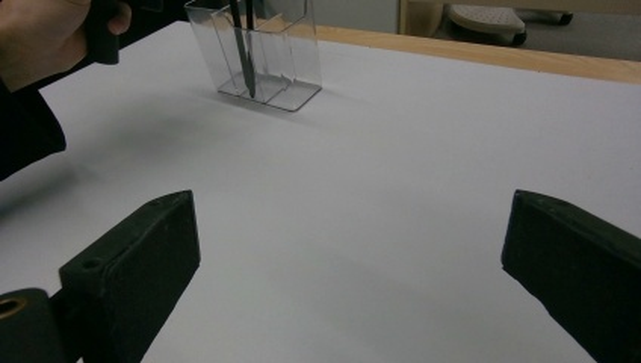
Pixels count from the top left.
farther from lens, the surface at column 378, row 167 or the surface at column 617, row 40	the surface at column 617, row 40
farther from lens, the surface at column 560, row 21 or the surface at column 467, row 68	the surface at column 560, row 21
farther from lens, the surface at column 613, row 100 or the surface at column 49, row 17	the surface at column 613, row 100
the surface at column 378, row 167 → the surface at column 467, row 68 length	193 mm
depth to the surface at column 59, row 238	267 mm
straight-line distance the surface at column 49, row 17 to the surface at column 59, row 238	176 mm
